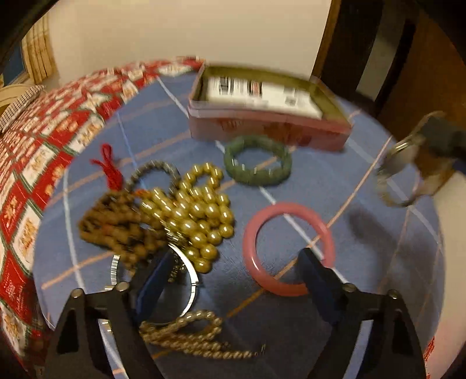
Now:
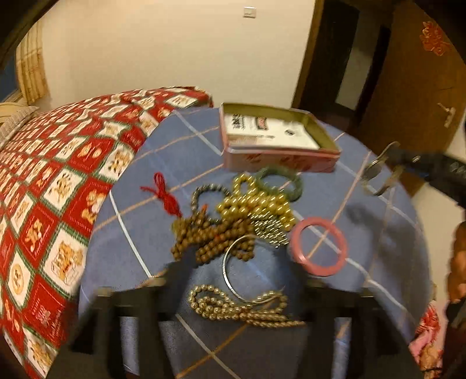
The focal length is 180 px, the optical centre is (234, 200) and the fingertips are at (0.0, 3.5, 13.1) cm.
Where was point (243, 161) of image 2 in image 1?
[214, 129]
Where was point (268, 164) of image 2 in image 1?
[246, 133]
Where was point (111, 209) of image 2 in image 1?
[61, 185]
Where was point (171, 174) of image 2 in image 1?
[128, 144]
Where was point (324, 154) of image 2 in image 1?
[328, 127]
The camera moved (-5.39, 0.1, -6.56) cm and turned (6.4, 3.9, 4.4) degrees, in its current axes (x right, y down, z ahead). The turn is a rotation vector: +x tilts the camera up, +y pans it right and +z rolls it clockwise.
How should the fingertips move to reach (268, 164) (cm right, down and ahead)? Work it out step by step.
Same point in image 1: (246, 133)
Lens distortion: small
Corrected for the turn = (246, 133) rotated by (-6.4, -3.9, -4.4) degrees = (229, 155)
Parallax in x = 229 - 268 = -39 px
Pixels from centre = 229 - 234 = -5 px
Depth = (focal length * move right - pixels from centre * move ahead) / parallax = (180 * (-5.39) - (-5) * (-6.56)) / (-39) = (-970.2 - 32.8) / (-39) = -1003 / (-39) = 25.7 cm
Right of the camera ~ 4.9 cm
Down from the camera ~ -5.3 cm
From the fingertips = (right, down, depth) - fingertips = (4.9, -5.3, 25.7) - (0.0, 3.5, 13.1) = (4.9, -8.8, 12.6) cm
If I closed now, would that point be between the fingertips? no
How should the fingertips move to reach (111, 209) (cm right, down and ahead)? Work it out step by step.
Same point in image 1: (61, 185)
Lens distortion: too large to triangulate
Depth ~ 18.6 cm
Right of the camera ~ -15.5 cm
Down from the camera ~ 1.1 cm
From the fingertips = (right, down, depth) - fingertips = (-15.5, 1.1, 18.6) - (0.0, 3.5, 13.1) = (-15.5, -2.4, 5.5) cm
If I closed now, would that point be between the fingertips? no
